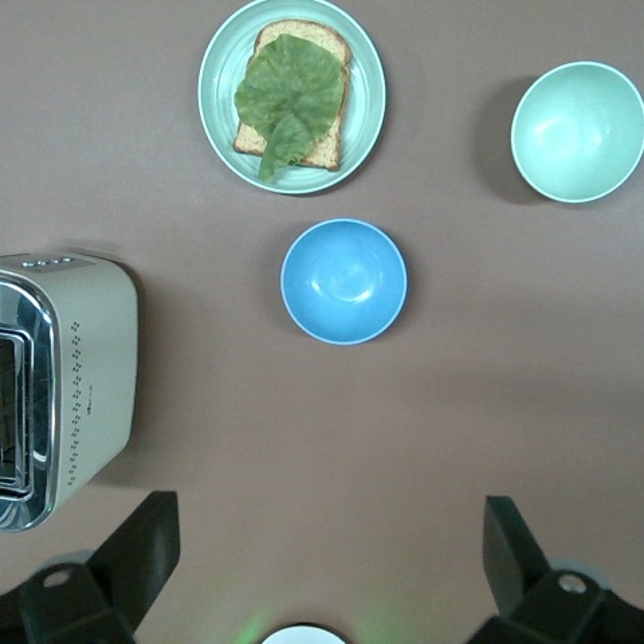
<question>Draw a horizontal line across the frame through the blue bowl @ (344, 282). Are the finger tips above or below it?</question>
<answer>below</answer>
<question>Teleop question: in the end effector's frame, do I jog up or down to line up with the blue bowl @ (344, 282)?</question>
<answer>up</answer>
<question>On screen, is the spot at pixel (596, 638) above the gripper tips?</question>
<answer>no</answer>
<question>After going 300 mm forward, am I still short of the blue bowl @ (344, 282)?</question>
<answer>yes</answer>
